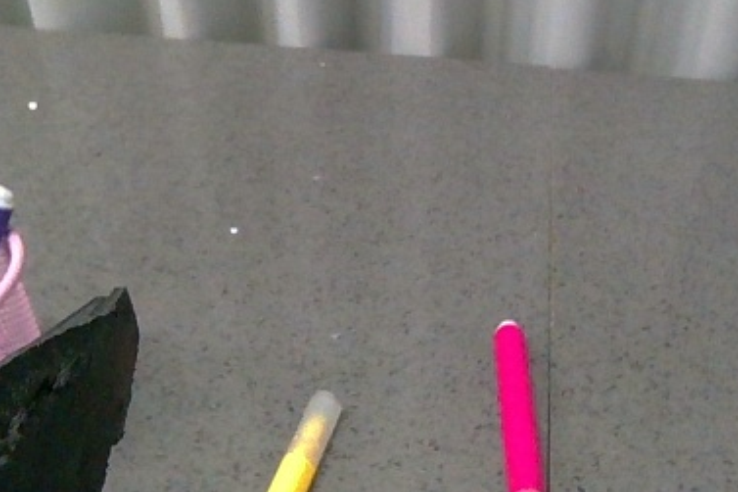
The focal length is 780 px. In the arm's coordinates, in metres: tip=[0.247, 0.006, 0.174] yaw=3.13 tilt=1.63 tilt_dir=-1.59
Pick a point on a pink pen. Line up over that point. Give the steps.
Pink pen: pixel (525, 477)
Spot straight below the gripper: below the image
Gap right in the image ≈ 0.042 m
Gap up in the image ≈ 0.150 m
Image right, in the arm's axes = (cos(yaw), sin(yaw)) = (cos(3.13), sin(3.13)) = (-1.000, 0.012)
Image up, in the arm's axes = (-sin(yaw), cos(yaw)) = (-0.012, -1.000)
Move = gap right · image right + gap up · image up = 0.042 · (-1.000, 0.012) + 0.150 · (-0.012, -1.000) = (-0.044, -0.149) m
Target = tip + move = (0.247, 0.006) + (-0.044, -0.149) = (0.203, -0.143) m
Distance to move = √((-0.044)² + (-0.149)²) = 0.155 m
Lined up to begin with (within 0.02 m)? 0.155 ≥ 0.02, so no
